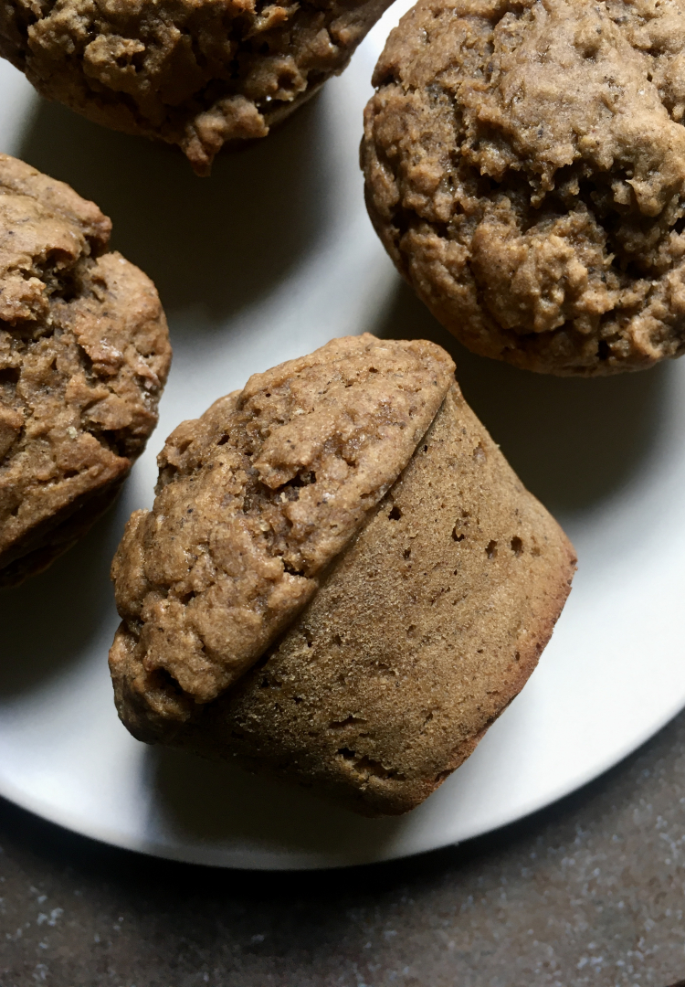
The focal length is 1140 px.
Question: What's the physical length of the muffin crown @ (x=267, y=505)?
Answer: Approximately 65 mm.

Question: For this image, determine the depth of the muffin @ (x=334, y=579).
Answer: Approximately 172 mm.

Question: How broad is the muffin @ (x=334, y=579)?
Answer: Approximately 70 mm.

